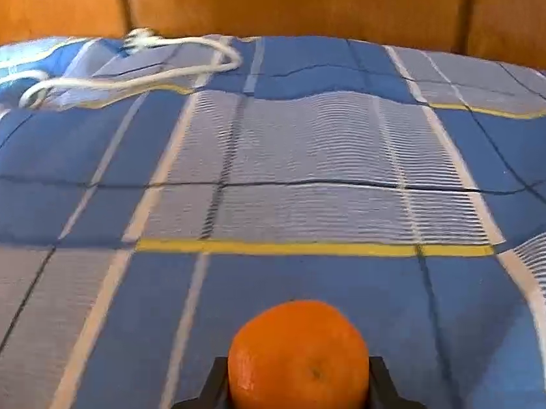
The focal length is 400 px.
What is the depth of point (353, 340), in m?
0.103
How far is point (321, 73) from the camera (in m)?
0.294
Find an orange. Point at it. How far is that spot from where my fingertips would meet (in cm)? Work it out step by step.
Where the fingertips would meet: at (301, 370), depth ≈ 12.9 cm
Orange: at (298, 370), depth ≈ 9.5 cm
Ahead = object depth − fingertip depth = 9.5 − 12.9 = -3.4 cm
Right of the fingertips ≈ -0.1 cm
Down from the fingertips ≈ -1.0 cm
Total distance = √(ahead² + right² + down²) = √((-3.4)² + (-0.1)² + (-1.0)²) = 3.5 cm
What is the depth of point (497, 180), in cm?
20.5
